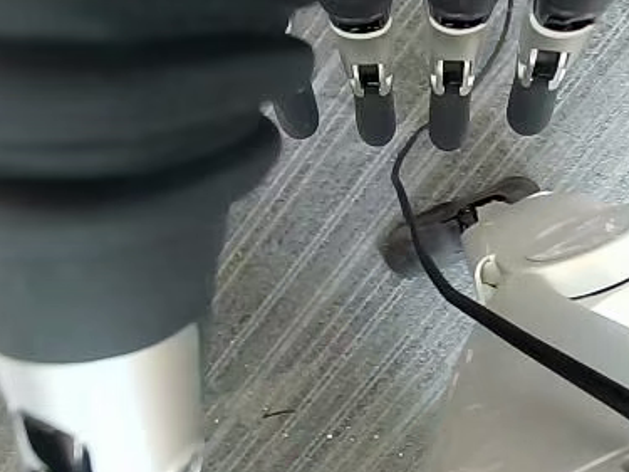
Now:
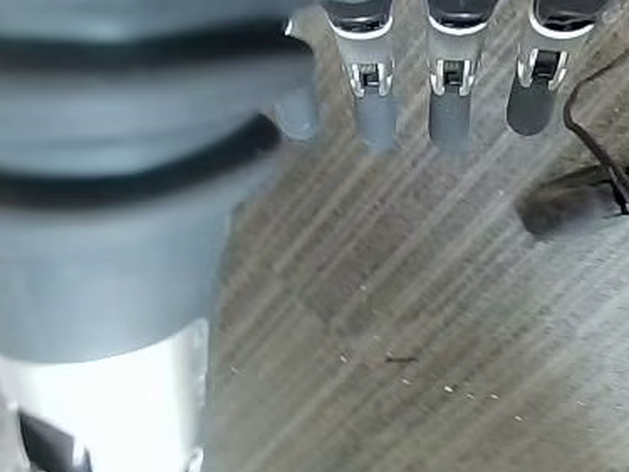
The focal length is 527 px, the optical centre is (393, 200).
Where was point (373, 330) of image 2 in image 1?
[247, 385]
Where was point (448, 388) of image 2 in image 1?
[329, 435]
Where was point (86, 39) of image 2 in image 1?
on the gripper
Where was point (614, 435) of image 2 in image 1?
hidden
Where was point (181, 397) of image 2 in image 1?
on the gripper
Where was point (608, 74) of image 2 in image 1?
hidden
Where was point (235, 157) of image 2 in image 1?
on the gripper
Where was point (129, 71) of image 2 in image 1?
on the gripper
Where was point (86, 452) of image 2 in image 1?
on the gripper
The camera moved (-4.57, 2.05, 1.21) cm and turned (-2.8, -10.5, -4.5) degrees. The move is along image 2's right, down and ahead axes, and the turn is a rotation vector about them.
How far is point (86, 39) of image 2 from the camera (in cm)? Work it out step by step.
In image 1: it moves with the camera, so can't triangulate
Depth ≈ 4.7 cm
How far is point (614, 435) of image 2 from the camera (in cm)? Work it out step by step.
In image 1: hidden, so can't triangulate
Depth ≈ 60.7 cm
